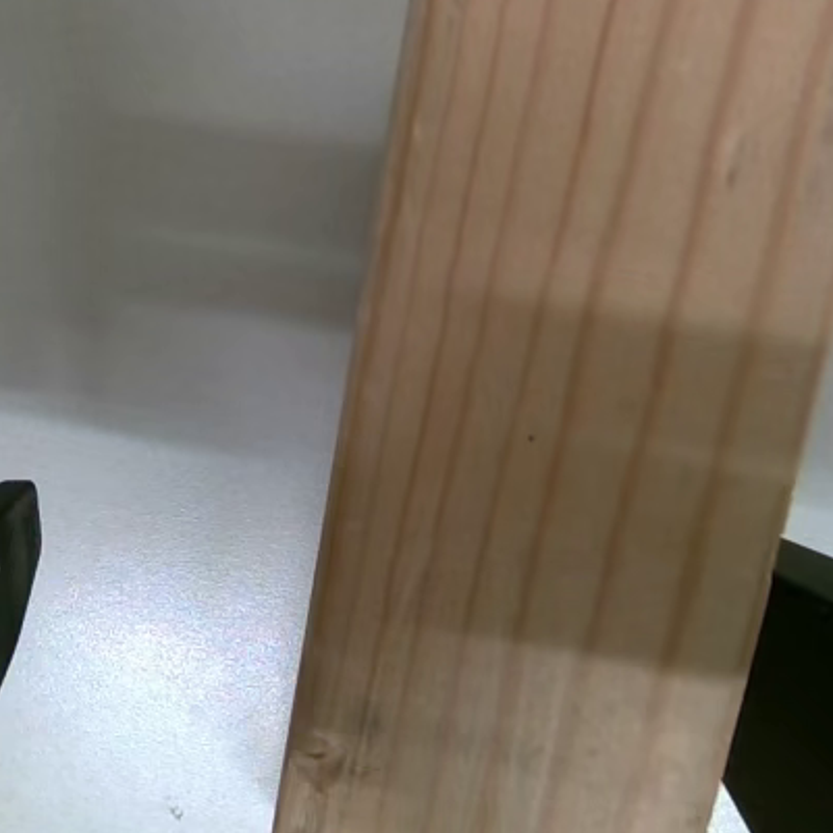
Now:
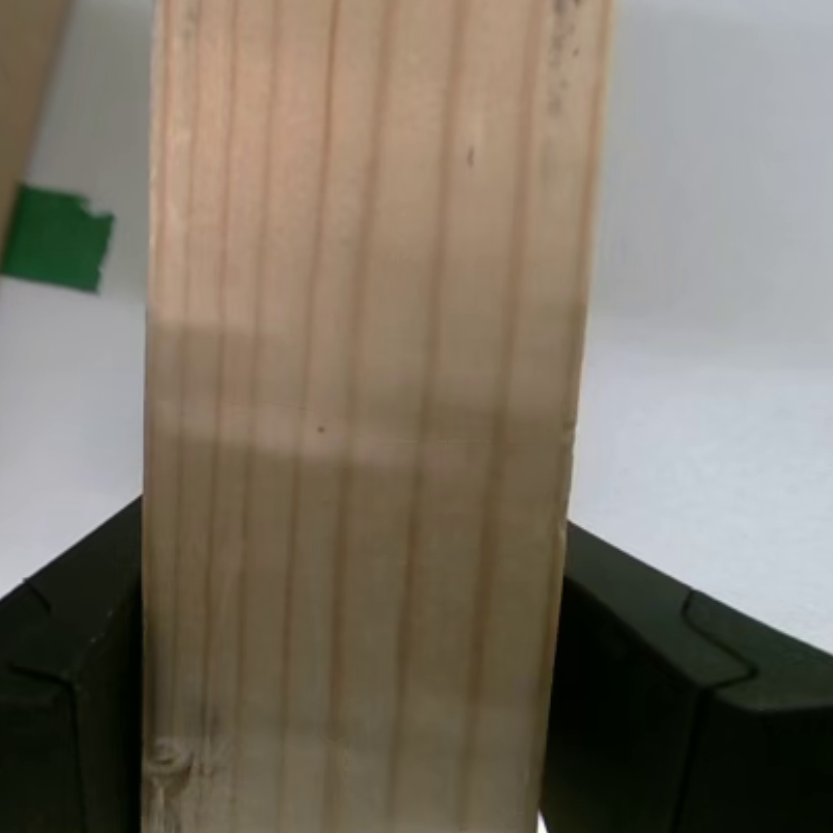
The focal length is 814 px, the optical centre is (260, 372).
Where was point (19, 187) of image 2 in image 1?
out of view
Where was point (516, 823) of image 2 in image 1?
moved
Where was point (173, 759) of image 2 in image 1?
moved
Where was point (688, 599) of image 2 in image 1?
on the gripper
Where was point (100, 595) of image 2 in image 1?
on the gripper
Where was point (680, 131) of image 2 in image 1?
out of view
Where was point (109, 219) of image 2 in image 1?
out of view
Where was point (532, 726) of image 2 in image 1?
on the gripper
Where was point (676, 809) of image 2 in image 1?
on the gripper
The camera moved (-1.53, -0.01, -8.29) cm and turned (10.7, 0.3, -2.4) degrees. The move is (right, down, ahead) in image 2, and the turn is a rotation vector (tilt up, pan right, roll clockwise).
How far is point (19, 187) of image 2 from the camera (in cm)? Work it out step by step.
Match in image 1: out of view, so can't triangulate
Depth by eye ≈ 22.7 cm
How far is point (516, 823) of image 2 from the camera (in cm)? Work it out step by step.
Match in image 1: it moved, so can't triangulate
Depth by eye ≈ 6.9 cm
